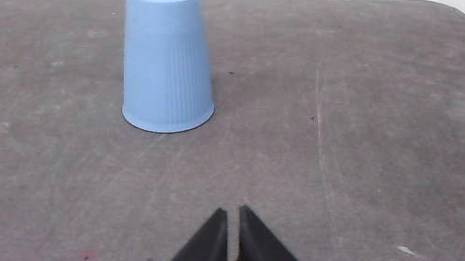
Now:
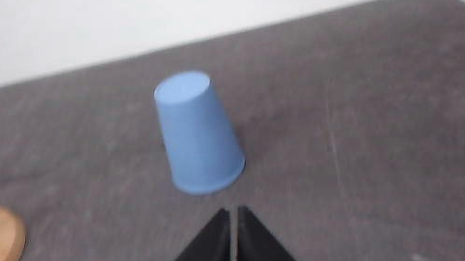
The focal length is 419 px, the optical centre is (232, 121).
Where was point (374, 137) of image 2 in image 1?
[366, 116]
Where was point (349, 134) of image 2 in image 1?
[338, 108]
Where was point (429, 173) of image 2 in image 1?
[425, 163]
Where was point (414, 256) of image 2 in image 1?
[400, 247]
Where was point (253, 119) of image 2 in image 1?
[232, 72]
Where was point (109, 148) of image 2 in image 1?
[54, 65]
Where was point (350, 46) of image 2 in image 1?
[350, 31]
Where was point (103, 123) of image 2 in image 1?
[55, 41]
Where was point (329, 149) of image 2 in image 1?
[314, 118]
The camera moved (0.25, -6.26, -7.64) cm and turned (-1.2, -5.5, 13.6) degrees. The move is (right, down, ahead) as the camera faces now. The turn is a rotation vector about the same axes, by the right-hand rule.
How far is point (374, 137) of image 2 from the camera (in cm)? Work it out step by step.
Match in image 1: (366, 116)
Lens distortion: small
With the camera's turn undone = (366, 116) rotated by (1.2, 5.5, -13.6) degrees = (405, 70)
Disparity in y = 70 - 137 = -67 px
Pixels from centre = 70 - 121 = -51 px
Depth = (focal length * move down - pixels from centre * move ahead) / disparity = (419 * (-6.26) - (-51) * (-7.64)) / (-67) = (-2622.94 - 389.64) / (-67) = -3012.58 / (-67) = 45.0 cm
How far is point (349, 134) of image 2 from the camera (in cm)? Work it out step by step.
Match in image 1: (338, 108)
Lens distortion: small
With the camera's turn undone = (338, 108) rotated by (1.2, 5.5, -13.6) degrees = (374, 69)
Disparity in y = 69 - 134 = -65 px
Pixels from centre = 69 - 121 = -52 px
Depth = (focal length * move down - pixels from centre * move ahead) / disparity = (419 * (-6.26) - (-52) * (-7.64)) / (-65) = (-2622.94 - 397.28) / (-65) = -3020.22 / (-65) = 46.5 cm
